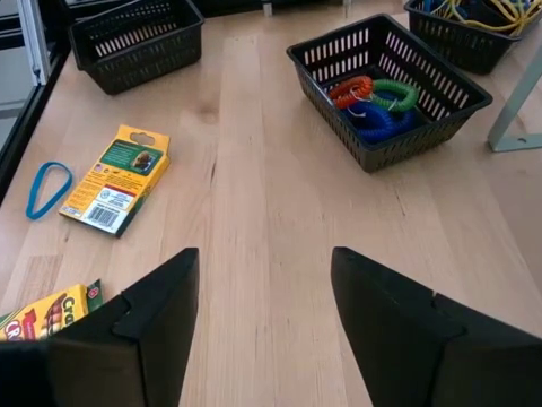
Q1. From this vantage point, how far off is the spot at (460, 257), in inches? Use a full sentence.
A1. From where the picture was taken, the spot at (460, 257) is about 11.4 inches away.

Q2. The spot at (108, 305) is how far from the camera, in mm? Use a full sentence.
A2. The spot at (108, 305) has a depth from the camera of 67 millimetres.

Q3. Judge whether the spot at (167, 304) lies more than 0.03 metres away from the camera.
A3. Yes

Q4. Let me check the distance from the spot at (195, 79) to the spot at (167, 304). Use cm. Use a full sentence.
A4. As the crow flies, the spot at (195, 79) to the spot at (167, 304) is 41.5 centimetres.

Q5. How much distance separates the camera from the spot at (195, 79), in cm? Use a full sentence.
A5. The z-distance from the camera to the spot at (195, 79) is 44.2 centimetres.

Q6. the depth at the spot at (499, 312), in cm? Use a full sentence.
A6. Seen from the camera, the spot at (499, 312) lies at a depth of 26.6 centimetres.

